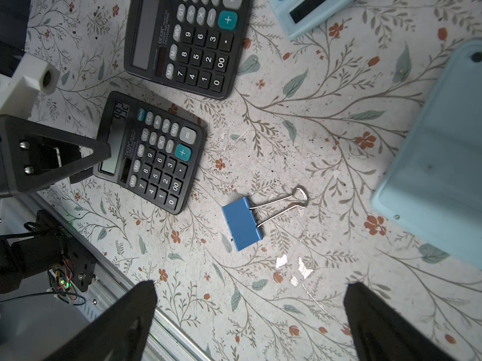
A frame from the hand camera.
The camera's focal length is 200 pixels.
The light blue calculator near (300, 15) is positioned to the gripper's right.
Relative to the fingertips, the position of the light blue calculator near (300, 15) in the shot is higher.
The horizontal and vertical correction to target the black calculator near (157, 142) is 13.3 centimetres left and 0.3 centimetres up.
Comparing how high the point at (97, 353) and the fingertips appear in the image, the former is lower.
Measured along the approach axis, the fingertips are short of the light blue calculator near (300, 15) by 16.2 centimetres.
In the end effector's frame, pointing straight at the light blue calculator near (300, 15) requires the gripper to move up.
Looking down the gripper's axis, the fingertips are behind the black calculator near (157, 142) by 20.7 centimetres.
